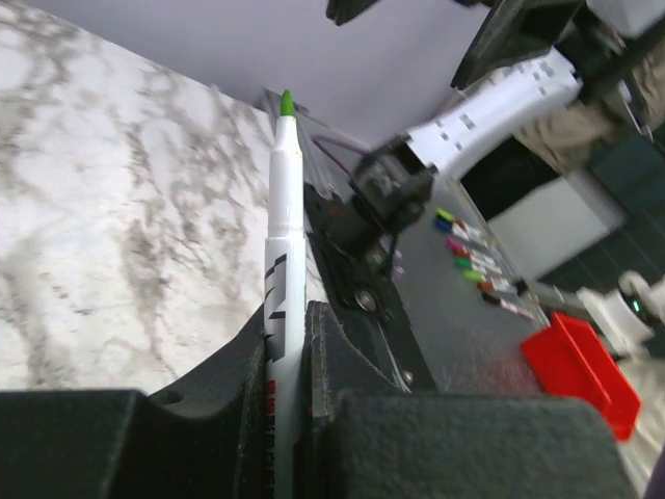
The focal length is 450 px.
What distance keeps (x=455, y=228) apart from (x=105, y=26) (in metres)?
0.66

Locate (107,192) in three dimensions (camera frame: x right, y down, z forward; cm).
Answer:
(-19.9, -5.0, 39.0)

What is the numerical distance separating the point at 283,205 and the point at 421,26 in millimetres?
711

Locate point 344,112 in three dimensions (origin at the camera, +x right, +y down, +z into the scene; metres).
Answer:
(0.020, -0.243, 0.807)

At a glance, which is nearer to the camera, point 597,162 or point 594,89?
point 594,89

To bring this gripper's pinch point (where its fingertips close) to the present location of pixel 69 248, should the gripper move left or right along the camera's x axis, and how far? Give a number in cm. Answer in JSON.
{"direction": "left", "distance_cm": 18.6}

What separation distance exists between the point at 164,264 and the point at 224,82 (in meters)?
0.41

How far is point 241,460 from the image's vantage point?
0.07m

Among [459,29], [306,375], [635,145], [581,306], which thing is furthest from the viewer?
[635,145]

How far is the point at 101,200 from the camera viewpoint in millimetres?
381

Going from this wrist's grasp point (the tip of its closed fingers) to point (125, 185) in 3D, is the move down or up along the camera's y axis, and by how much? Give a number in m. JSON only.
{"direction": "up", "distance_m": 0.079}

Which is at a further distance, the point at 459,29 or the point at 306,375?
the point at 459,29

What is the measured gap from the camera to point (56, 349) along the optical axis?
0.917 ft

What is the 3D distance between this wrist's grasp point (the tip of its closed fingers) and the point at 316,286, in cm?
34.7

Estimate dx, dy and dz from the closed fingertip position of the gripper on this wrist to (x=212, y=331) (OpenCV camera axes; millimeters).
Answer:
(-86, 47, 220)

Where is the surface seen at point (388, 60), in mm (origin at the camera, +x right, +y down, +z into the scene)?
(91, -311, 749)

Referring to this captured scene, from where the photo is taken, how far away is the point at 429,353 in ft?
1.80

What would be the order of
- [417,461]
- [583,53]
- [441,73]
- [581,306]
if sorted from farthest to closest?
[581,306] → [441,73] → [583,53] → [417,461]

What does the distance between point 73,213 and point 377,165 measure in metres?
0.30

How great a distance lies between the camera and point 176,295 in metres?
0.37

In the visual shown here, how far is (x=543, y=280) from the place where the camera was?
220.3 centimetres

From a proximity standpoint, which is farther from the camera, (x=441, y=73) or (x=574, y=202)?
(x=574, y=202)

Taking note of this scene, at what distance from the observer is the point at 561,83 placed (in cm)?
48.4

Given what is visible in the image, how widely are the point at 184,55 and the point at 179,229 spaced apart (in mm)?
344

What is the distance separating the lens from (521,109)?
0.49 meters

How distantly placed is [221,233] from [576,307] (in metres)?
0.86

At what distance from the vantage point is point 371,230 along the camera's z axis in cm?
53.0
